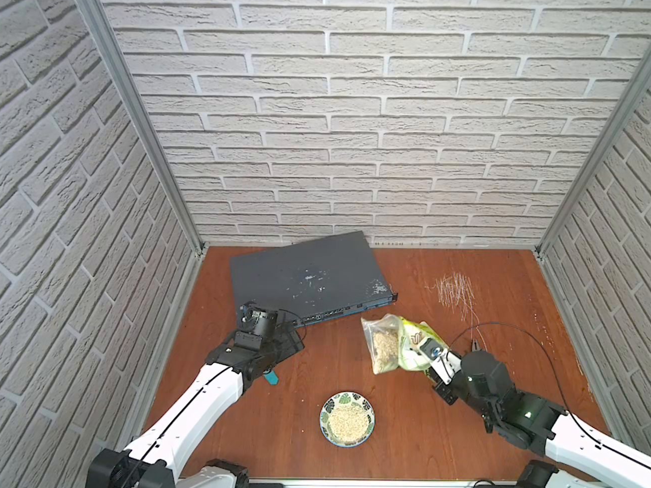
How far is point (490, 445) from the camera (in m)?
0.84
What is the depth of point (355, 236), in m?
1.23
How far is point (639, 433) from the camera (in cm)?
85.6
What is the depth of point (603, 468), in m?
0.49
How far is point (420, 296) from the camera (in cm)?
110.5
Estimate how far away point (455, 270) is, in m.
1.17
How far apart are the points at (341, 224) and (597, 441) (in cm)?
89.4
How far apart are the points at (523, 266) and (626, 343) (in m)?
0.37
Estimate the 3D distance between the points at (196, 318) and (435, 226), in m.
0.80
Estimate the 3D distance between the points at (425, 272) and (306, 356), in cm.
46.8
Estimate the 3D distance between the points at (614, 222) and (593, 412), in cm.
48.5
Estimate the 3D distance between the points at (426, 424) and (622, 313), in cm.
56.1
